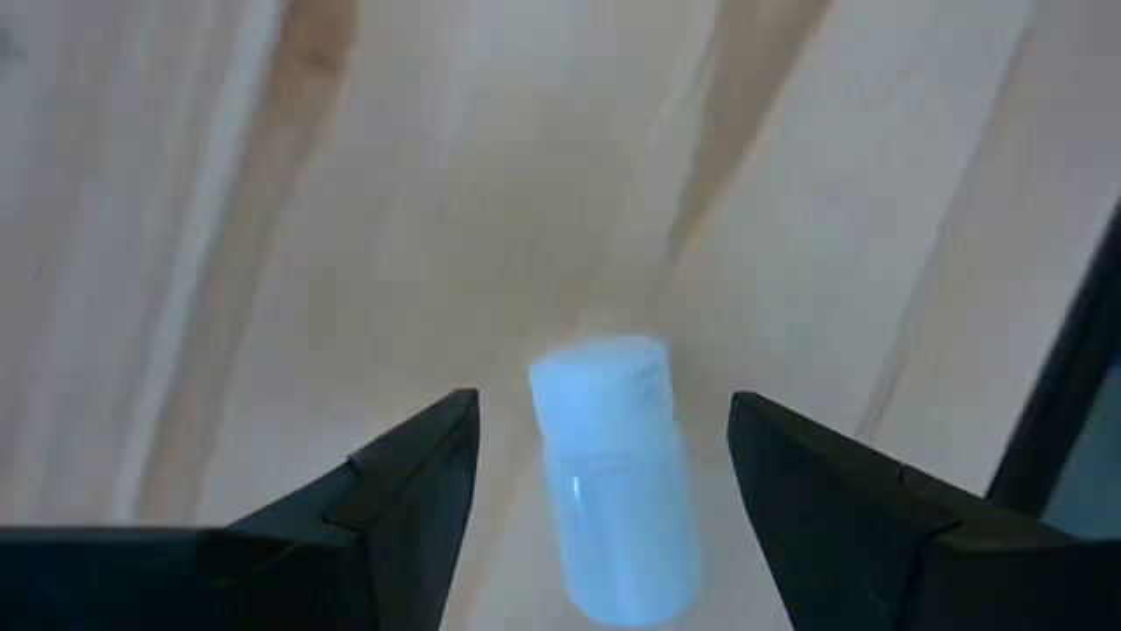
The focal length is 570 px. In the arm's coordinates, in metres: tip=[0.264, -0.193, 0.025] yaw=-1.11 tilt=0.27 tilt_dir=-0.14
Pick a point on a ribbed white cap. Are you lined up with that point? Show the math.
Ribbed white cap: pixel (601, 386)
Spot straight below the gripper: (592, 388)
Offset right in the picture ≈ 0.002 m
Offset up in the picture ≈ 0.000 m
Picture right, in the arm's axes = (cos(yaw), sin(yaw)) = (cos(-1.11), sin(-1.11)) = (0.445, -0.896)
Picture up, in the arm's axes = (-sin(yaw), cos(yaw)) = (0.896, 0.445)
Move = offset right × picture right + offset up × picture up = 0.002 × (0.445, -0.896) + 0.000 × (0.896, 0.445) = (0.001, -0.002) m
New position = tip + move = (0.264, -0.193) + (0.001, -0.002) = (0.265, -0.195) m
Length of the move = √(0.001² + (-0.002)²) = 0.002 m
Lined up (within 0.02 m)? 0.002 < 0.02, so yes
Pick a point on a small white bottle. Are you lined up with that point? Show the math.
Small white bottle: pixel (617, 465)
Spot straight below the gripper: (592, 388)
Offset right in the picture ≈ 0.006 m
Offset up in the picture ≈ -0.020 m
Picture right, in the arm's axes = (cos(yaw), sin(yaw)) = (cos(-1.11), sin(-1.11)) = (0.445, -0.896)
Picture up, in the arm's axes = (-sin(yaw), cos(yaw)) = (0.896, 0.445)
Move = offset right × picture right + offset up × picture up = 0.006 × (0.445, -0.896) + (-0.020) × (0.896, 0.445) = (-0.015, -0.014) m
New position = tip + move = (0.264, -0.193) + (-0.015, -0.014) = (0.249, -0.207) m
Length of the move = √((-0.015)² + (-0.014)²) = 0.021 m
Lined up (within 0.02 m)? 0.021 ≥ 0.02, so no
